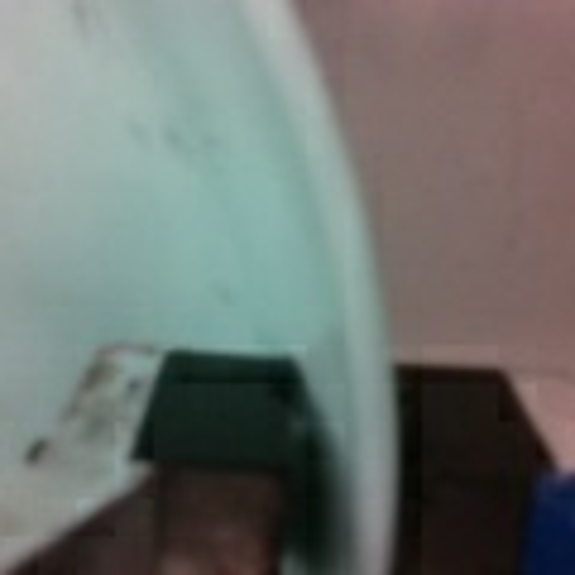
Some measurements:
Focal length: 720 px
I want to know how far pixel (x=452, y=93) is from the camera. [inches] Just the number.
3.5
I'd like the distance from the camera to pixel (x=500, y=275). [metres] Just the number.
0.097
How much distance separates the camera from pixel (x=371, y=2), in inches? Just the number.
3.4
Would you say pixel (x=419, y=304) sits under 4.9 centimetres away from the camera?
No
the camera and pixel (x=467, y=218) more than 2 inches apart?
Yes
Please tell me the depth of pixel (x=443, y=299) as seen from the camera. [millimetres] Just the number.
98
